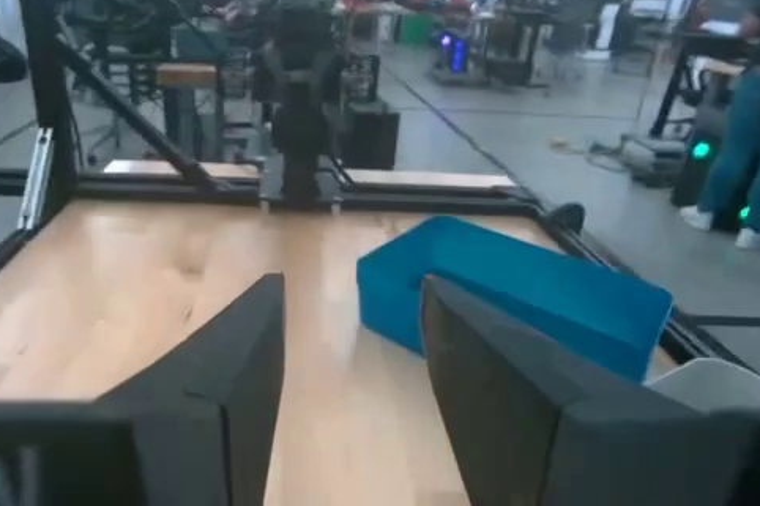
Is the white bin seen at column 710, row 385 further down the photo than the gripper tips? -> Yes
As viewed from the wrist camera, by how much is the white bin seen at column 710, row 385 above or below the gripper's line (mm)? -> 190 mm down
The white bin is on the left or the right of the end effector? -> Right
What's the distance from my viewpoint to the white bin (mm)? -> 373 mm
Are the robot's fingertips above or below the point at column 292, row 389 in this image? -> Above
